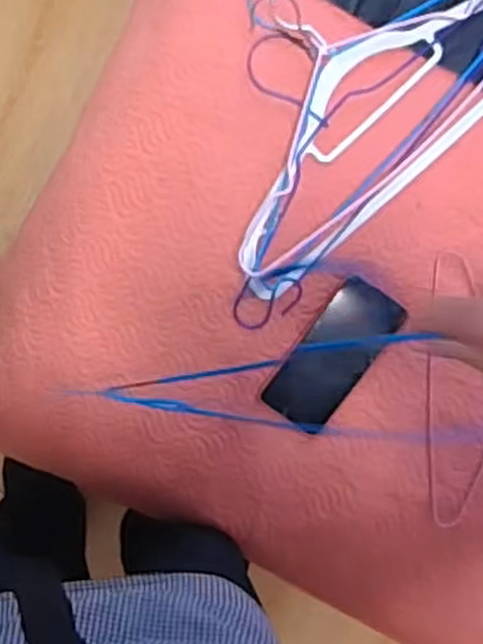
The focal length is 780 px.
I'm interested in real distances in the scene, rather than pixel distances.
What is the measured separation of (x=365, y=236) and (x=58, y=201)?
13.06 inches

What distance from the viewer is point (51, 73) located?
4.115ft

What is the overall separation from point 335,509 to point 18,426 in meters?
0.360

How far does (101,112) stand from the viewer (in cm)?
84.2

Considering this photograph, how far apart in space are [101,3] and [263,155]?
2.025 feet

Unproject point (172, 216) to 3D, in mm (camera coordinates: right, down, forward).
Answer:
(-75, -107, 806)

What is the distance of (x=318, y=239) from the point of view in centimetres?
79.2

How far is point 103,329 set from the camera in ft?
2.683

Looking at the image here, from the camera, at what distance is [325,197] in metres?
0.792

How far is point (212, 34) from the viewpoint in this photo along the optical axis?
79.3 cm

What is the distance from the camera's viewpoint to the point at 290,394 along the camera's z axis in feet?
2.691

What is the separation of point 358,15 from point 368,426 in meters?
0.407

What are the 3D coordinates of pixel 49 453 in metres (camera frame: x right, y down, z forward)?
(-0.221, 0.150, 0.859)

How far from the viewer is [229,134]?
2.594ft

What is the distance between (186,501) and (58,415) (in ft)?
0.557

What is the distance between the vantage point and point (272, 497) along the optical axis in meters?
0.837

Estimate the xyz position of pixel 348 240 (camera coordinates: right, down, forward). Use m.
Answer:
(0.103, -0.080, 0.802)
